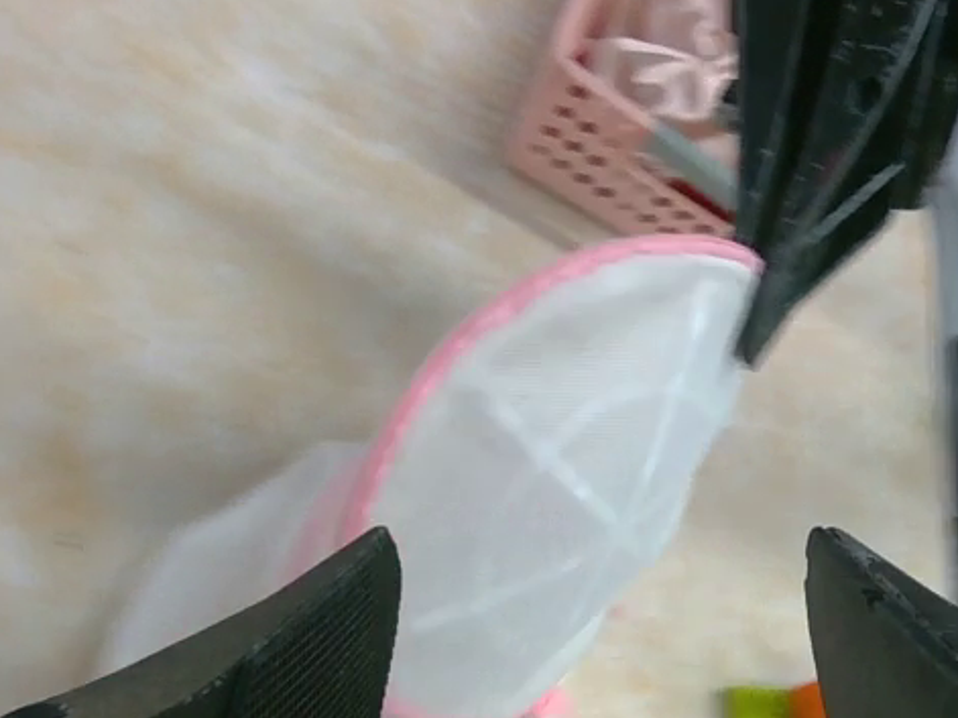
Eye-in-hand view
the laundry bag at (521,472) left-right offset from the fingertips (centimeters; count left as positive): 2
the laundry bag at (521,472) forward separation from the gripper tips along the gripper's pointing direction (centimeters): 5
